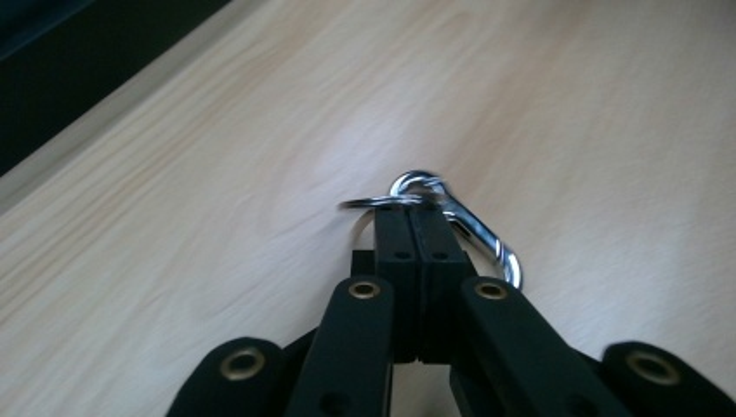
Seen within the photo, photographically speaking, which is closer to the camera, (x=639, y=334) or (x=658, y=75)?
(x=639, y=334)

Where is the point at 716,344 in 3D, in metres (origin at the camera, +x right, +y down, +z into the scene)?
(0.091, 0.036, 0.098)

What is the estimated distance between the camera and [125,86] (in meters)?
0.153

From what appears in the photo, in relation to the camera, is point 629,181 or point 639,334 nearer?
point 639,334

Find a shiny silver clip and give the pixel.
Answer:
(478, 240)

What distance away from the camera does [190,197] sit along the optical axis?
0.128 meters

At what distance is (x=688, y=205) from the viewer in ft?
0.383

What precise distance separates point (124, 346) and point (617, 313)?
13.9 centimetres

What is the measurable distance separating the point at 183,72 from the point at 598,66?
167 mm

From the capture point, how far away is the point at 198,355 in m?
0.104

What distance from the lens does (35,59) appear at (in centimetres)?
12.6

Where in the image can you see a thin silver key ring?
[374, 204]

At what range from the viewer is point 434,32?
159 millimetres

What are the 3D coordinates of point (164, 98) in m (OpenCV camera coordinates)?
(-0.081, -0.044, 0.149)

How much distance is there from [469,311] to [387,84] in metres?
0.106

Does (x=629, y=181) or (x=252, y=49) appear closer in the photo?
(x=629, y=181)

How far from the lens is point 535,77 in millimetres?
145

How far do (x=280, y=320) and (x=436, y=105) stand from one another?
9.3 centimetres

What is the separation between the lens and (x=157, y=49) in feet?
0.516
